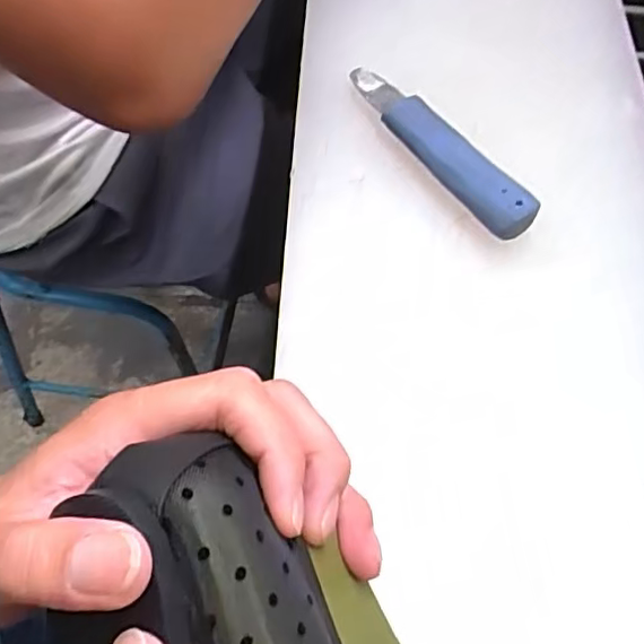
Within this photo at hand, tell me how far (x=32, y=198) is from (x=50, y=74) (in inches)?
8.88

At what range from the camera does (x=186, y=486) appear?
0.20 m

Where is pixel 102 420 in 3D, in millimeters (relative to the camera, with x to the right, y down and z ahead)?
(-76, 34, 231)

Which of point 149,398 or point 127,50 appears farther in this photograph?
point 127,50

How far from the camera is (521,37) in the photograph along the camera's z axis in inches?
20.32

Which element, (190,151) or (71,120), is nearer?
(71,120)

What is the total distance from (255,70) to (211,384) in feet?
2.12

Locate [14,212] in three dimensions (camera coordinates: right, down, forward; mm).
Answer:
(-254, -90, 550)

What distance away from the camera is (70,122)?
0.51 m

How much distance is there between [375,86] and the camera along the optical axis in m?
0.43

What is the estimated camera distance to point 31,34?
1.048ft

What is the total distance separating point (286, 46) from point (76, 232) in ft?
1.13

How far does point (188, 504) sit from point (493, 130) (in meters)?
0.44

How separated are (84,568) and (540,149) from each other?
48.0 centimetres

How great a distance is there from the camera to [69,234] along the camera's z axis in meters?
0.57

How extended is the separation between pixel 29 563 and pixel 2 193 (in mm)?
431

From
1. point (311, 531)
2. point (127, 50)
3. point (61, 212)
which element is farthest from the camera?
point (61, 212)

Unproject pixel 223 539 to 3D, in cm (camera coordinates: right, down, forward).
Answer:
(-2.9, 6.3, 19.4)

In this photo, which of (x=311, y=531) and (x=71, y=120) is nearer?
(x=311, y=531)

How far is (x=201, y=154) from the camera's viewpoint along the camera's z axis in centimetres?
60.8

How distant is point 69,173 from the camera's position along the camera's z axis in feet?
1.79

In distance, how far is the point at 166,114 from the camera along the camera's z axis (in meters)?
0.38

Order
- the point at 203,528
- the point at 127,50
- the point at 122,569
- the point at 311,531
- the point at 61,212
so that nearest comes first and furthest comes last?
the point at 122,569 → the point at 203,528 → the point at 311,531 → the point at 127,50 → the point at 61,212
